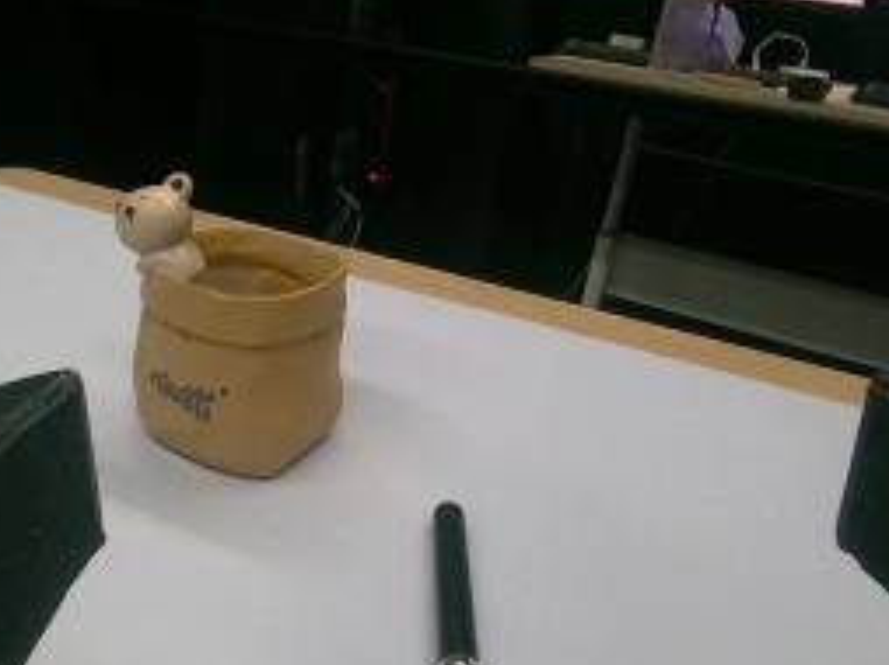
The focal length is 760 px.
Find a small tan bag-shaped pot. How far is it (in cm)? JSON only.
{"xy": [239, 386], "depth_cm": 27.3}
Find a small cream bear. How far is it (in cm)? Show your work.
Position in the image: (155, 218)
Opposite edges: (151, 188), (165, 271)
Apparent span = sqrt((165 - 151)^2 + (271 - 188)^2) = 84 px
Actual span ≈ 2.9 cm
Depth = focal length * actual span / apparent span = 760 * 2.9 / 84 = 26.2 cm
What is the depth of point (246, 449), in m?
0.285
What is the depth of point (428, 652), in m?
0.229
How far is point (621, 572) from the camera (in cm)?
26.7
